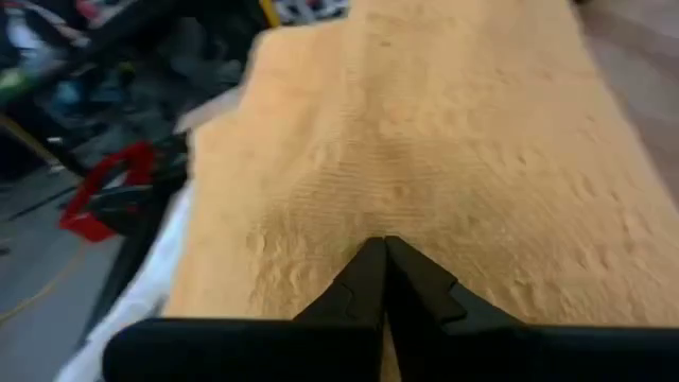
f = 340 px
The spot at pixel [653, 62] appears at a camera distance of 202 mm.
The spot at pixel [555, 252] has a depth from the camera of 103 mm.
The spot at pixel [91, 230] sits 2111 mm from the camera.
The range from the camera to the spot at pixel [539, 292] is 100 mm.
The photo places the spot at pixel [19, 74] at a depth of 1633 mm.
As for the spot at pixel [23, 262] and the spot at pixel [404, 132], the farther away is the spot at pixel [23, 262].
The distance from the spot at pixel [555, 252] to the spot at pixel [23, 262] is 3274 mm.
